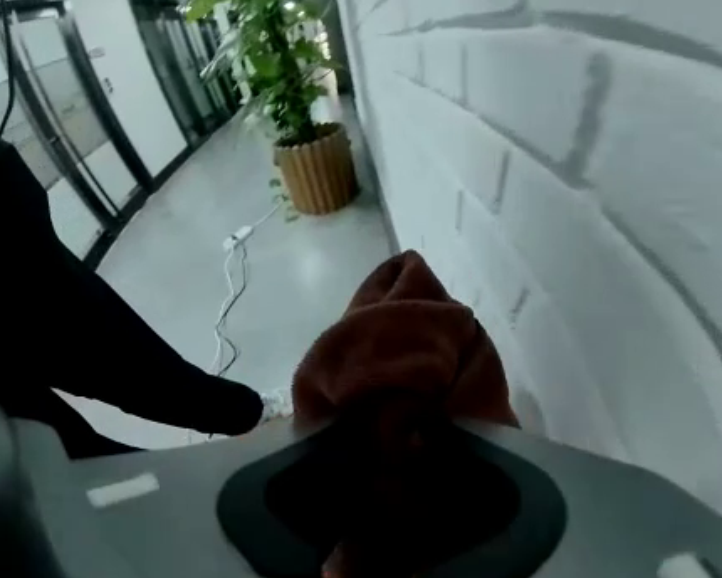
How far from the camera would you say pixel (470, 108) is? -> about 0.150 meters
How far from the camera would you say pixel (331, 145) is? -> about 1.064 meters
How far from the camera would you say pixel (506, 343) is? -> about 0.178 meters
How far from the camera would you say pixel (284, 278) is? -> about 1.074 meters
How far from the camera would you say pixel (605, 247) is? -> about 0.069 meters
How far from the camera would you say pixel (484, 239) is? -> about 0.185 meters
